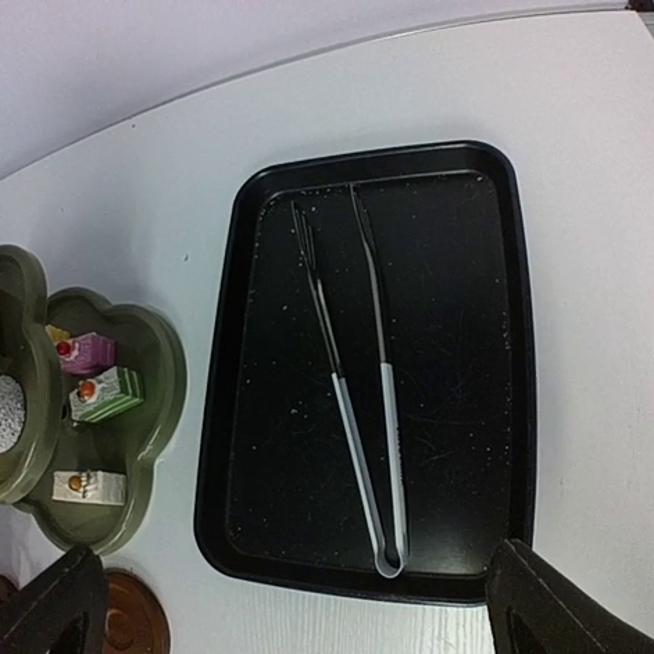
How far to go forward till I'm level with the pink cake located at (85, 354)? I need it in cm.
30.2
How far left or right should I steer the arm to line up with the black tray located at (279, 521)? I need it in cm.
1.2 to the left
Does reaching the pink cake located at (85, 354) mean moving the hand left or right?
left
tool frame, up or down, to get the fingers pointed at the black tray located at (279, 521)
down
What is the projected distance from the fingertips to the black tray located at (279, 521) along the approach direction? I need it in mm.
182
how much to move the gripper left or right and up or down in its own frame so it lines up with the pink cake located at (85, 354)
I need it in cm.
19.4 to the left, 11.2 down
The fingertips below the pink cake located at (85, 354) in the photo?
yes
